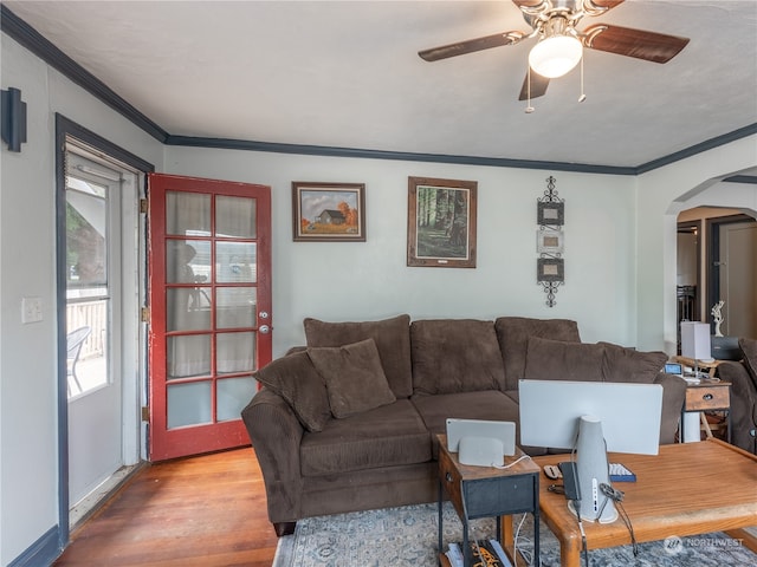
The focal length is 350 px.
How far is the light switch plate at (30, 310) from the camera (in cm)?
158.7
